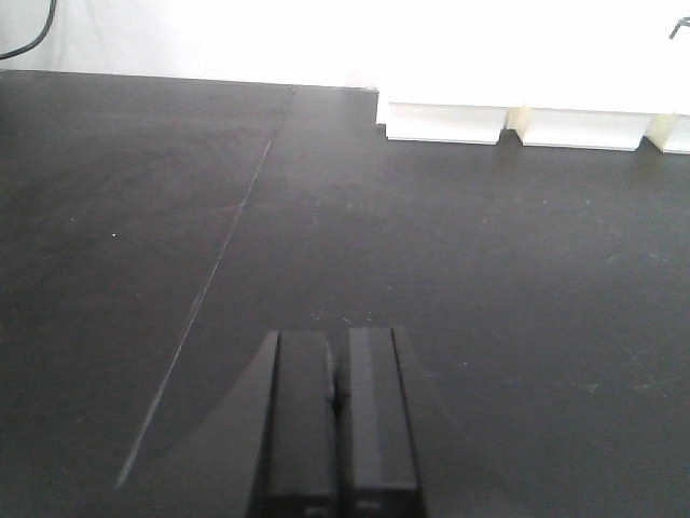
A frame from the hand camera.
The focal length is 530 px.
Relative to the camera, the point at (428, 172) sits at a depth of 0.548 m.
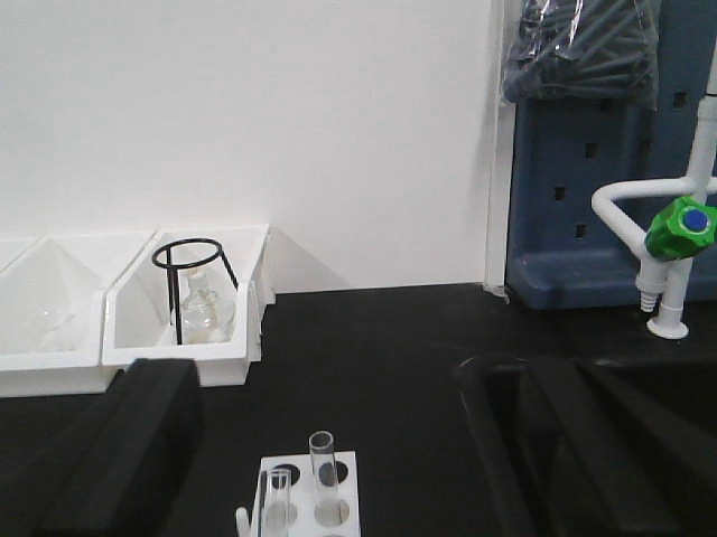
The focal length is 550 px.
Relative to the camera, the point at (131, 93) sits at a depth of 0.705 m.
